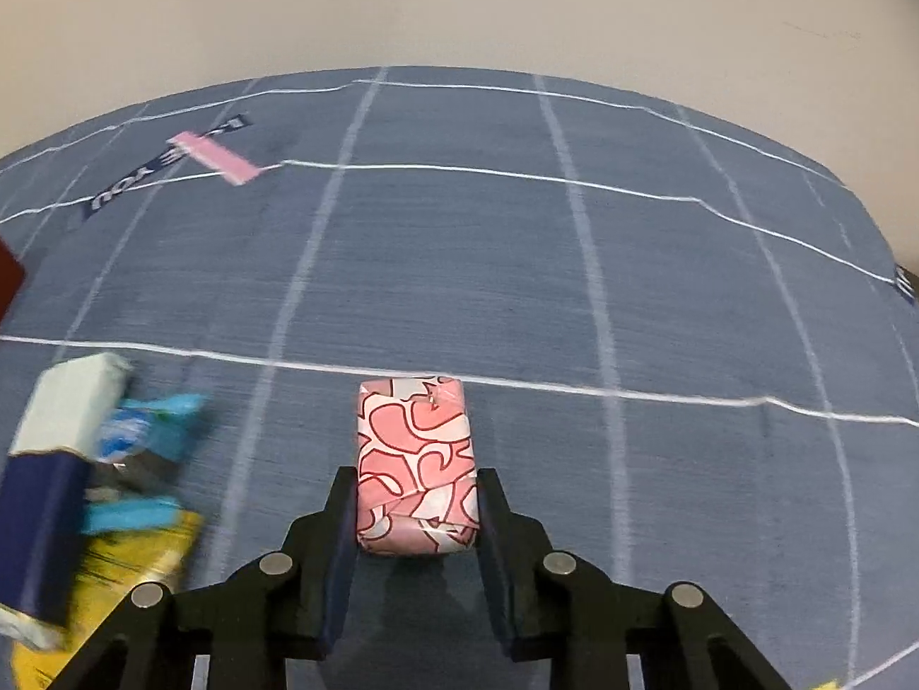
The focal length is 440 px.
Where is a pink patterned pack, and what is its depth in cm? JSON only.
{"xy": [416, 446], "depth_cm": 11.5}
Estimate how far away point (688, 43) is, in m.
0.231
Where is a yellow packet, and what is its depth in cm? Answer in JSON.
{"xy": [121, 561], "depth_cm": 10.6}
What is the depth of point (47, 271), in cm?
20.2
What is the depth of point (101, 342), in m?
0.167
